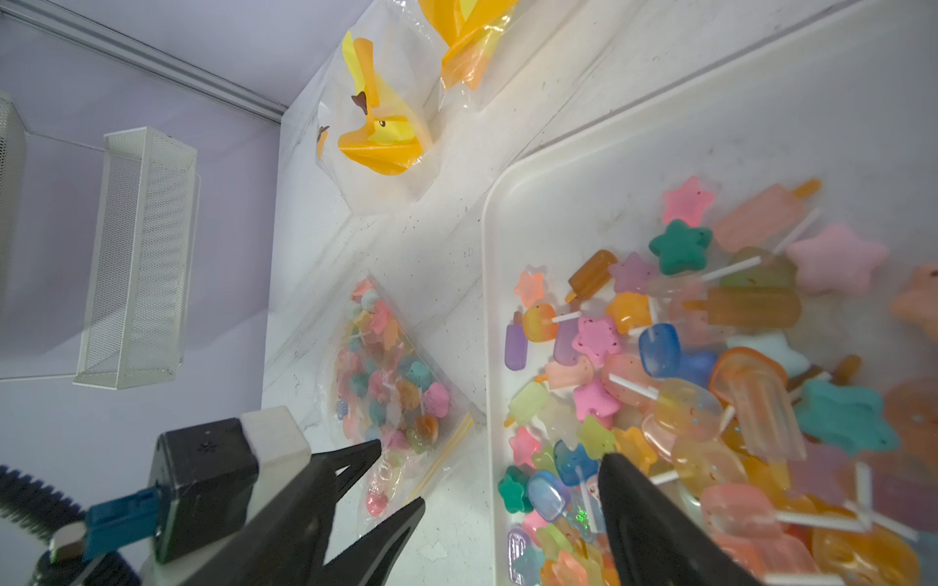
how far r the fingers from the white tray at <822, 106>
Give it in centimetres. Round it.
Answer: I estimate 18 cm.
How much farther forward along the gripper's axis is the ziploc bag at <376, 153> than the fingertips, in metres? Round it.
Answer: 0.25 m more.
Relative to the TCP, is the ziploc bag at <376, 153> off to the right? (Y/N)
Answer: N
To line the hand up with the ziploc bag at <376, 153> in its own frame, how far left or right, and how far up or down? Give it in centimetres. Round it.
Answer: Move 8 cm to the left and 6 cm up.
